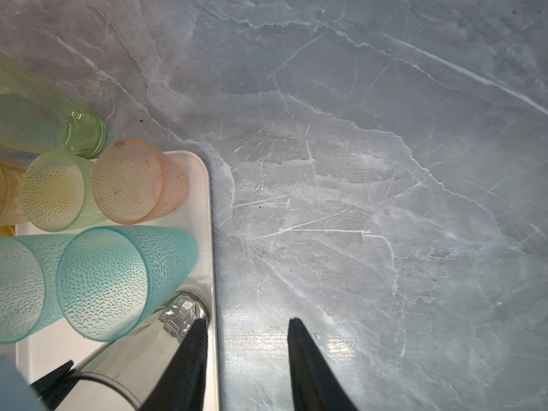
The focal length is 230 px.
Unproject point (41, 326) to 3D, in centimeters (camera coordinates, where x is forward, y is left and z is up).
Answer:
(17.1, 18.8, -9.2)

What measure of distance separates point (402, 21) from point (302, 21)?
111 millimetres

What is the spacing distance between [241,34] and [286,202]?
0.203m

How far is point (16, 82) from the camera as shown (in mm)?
175

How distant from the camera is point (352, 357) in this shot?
26.7 centimetres

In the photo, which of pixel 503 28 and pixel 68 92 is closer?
pixel 503 28

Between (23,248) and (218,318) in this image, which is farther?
(218,318)

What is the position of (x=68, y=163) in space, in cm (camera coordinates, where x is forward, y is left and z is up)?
(20.0, 19.6, 3.7)

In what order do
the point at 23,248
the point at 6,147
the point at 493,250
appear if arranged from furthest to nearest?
the point at 493,250
the point at 6,147
the point at 23,248

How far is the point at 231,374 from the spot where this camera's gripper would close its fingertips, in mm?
228

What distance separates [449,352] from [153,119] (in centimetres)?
41.6

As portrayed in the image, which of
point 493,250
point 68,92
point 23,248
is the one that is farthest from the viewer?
point 68,92

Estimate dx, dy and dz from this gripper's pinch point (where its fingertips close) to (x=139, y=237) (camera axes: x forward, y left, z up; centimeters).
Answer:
(7.4, 9.3, 2.5)

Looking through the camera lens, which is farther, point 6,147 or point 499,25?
point 499,25

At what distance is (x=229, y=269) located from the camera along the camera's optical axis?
10.80 inches

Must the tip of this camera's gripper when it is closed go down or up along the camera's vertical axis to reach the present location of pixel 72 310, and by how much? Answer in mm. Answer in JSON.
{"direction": "down", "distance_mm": 27}

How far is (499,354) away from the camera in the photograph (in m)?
0.260

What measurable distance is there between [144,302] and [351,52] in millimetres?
313

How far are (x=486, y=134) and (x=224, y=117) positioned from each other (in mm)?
284

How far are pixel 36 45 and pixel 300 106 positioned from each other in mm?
387

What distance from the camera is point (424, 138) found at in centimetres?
26.6

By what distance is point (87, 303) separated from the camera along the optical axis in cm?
16.3

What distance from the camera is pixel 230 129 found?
27.7cm

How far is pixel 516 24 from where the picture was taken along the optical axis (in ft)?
0.864

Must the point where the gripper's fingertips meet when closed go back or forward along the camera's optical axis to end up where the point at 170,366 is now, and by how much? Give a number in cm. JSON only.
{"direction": "back", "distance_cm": 2.7}

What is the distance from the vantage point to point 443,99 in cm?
26.6

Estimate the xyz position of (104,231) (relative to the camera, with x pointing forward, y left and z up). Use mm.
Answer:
(160, 126, -18)
